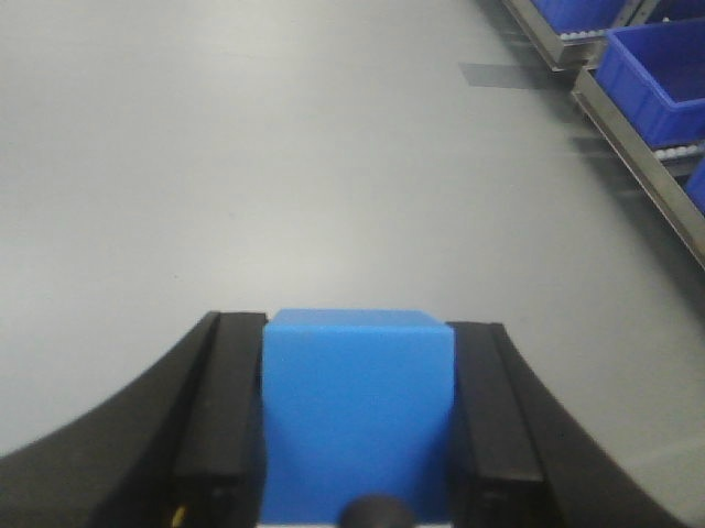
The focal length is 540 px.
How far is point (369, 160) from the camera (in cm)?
158.0
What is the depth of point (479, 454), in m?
0.079
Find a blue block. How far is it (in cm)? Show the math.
Location: (358, 380)
Edges: (265, 416), (449, 418)
Size in the image = √((449 - 265)² + (418 - 416)²) = 184 px
True size ≈ 3.3 cm
Depth = focal length × true size / size in the image = 540 × 3.3 / 184 = 9.7 cm
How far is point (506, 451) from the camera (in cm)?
8.0
